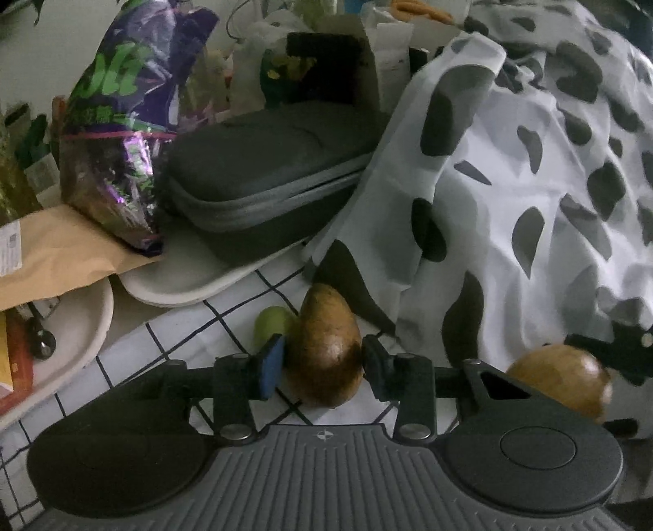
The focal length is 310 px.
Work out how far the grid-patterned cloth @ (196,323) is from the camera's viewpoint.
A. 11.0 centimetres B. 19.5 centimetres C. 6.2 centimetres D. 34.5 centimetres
B
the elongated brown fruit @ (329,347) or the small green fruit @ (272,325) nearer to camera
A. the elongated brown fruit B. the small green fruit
A
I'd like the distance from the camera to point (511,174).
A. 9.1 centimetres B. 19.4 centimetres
B
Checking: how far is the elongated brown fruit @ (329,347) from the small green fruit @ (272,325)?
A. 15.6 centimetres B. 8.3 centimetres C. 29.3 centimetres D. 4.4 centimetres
D
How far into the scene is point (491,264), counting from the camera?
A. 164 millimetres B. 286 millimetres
A
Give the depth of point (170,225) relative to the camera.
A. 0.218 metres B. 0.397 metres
A
